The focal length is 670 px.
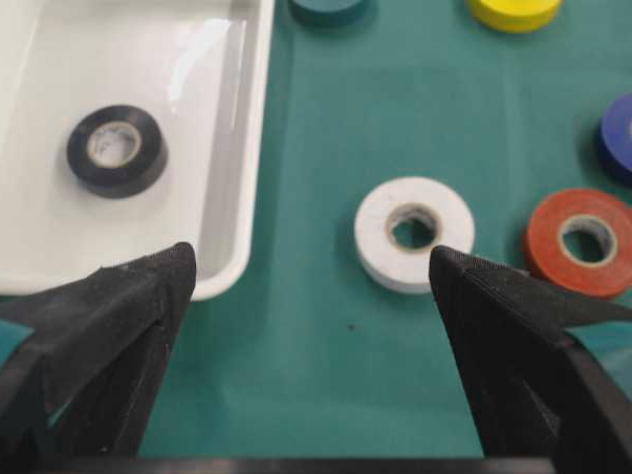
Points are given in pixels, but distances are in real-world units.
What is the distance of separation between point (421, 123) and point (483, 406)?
1.252 ft

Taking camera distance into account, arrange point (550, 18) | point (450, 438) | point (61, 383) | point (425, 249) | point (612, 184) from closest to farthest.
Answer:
point (61, 383) → point (450, 438) → point (425, 249) → point (612, 184) → point (550, 18)

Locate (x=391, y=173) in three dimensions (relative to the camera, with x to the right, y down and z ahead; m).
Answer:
(0.054, -0.045, 0.476)

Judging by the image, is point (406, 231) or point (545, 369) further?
point (406, 231)

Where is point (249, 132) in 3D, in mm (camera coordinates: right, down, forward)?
(-43, -69, 444)

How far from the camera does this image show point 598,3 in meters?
0.53

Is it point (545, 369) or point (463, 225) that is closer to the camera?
point (545, 369)

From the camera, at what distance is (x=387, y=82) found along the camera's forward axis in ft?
1.67

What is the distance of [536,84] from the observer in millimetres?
503

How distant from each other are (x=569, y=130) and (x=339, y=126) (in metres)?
0.17

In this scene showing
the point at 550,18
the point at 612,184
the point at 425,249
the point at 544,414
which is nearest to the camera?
the point at 544,414

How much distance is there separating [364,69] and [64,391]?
45.2 centimetres

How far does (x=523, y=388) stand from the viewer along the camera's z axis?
13.2 cm

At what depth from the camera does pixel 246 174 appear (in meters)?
0.43

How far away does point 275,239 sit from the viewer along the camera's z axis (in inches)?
17.98

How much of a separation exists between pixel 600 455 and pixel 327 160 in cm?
40.4

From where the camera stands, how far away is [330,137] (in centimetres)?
49.1

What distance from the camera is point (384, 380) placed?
41.4 centimetres

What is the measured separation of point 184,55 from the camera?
52.4 cm

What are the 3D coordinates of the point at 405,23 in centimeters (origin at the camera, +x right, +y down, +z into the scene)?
(7.1, -17.0, 53.3)

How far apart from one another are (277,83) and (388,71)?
86mm

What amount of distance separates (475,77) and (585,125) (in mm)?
87
